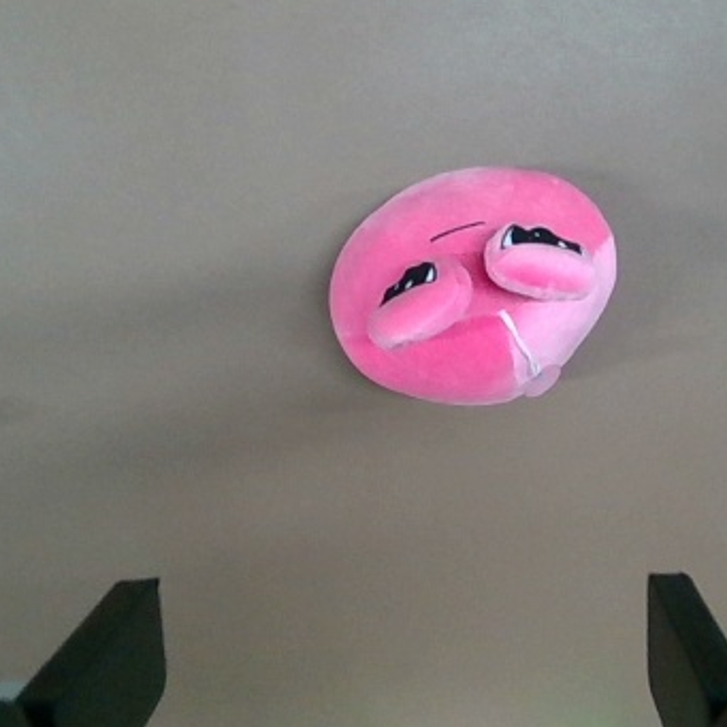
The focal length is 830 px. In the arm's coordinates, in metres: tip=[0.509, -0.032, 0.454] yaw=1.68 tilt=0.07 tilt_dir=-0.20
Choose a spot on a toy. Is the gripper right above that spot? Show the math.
Toy: pixel (476, 278)
Spot straight below the gripper: (443, 315)
Gap right in the image ≈ 0.017 m
Gap up in the image ≈ 0.012 m
Image right, in the arm's axes = (cos(yaw), sin(yaw)) = (cos(1.68), sin(1.68)) = (-0.109, 0.994)
Image up, in the arm's axes = (-sin(yaw), cos(yaw)) = (-0.994, -0.109)
Move = gap right · image right + gap up · image up = 0.017 · (-0.109, 0.994) + 0.012 · (-0.994, -0.109) = (-0.014, 0.016) m
New position = tip + move = (0.509, -0.032) + (-0.014, 0.016) = (0.495, -0.016) m
Length of the move = √((-0.014)² + 0.016²) = 0.021 m
Lined up (within 0.02 m)? 0.021 ≥ 0.02, so no
